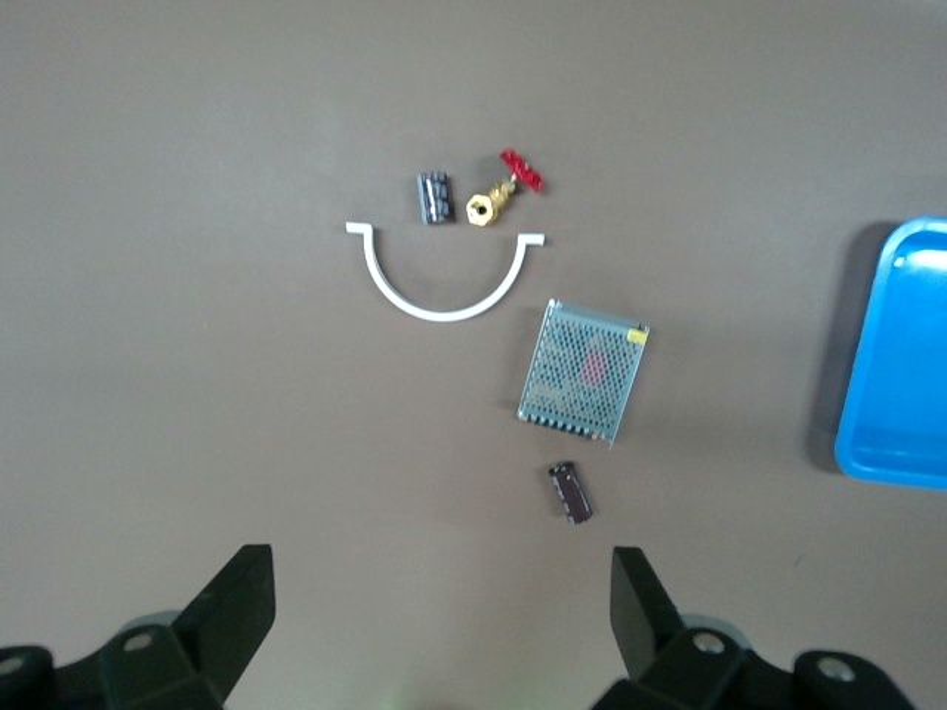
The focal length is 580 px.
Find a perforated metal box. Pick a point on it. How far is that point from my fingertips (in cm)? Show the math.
Where the fingertips would meet: pixel (442, 577), depth ≈ 16.4 cm
Perforated metal box: pixel (586, 355), depth ≈ 57.7 cm
Forward = object depth - fingertip depth = 57.7 - 16.4 = 41.3 cm
Right of the fingertips ≈ 11.9 cm
Down from the fingertips ≈ -6.8 cm
Total distance = √(forward² + right² + down²) = √(41.3² + 11.9² + (-6.8)²) = 43.5 cm
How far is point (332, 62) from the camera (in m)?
0.564
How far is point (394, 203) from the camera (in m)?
0.586
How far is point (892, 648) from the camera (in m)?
0.649
